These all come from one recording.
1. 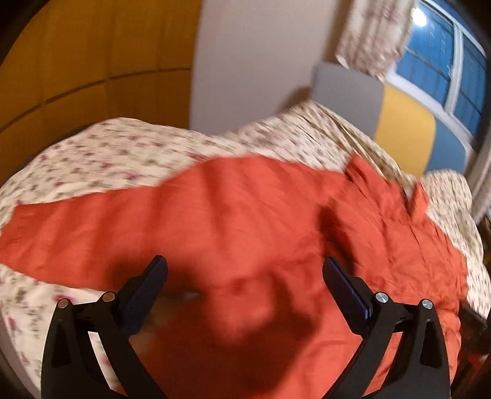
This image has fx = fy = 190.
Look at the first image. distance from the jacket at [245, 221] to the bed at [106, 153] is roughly 0.373 m
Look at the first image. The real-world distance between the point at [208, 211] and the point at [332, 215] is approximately 0.141 m.
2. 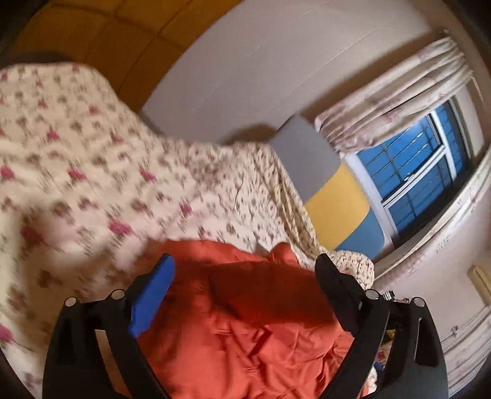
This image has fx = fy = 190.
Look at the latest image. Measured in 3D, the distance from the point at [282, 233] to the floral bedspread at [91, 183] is 0.637 m.
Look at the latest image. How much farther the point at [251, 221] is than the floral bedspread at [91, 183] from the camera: 0.396 m.
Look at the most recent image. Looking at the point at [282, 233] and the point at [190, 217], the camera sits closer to the point at [190, 217].
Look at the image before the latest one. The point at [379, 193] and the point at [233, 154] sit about 0.285 m from each other.
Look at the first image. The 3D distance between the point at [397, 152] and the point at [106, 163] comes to 1.145 m.
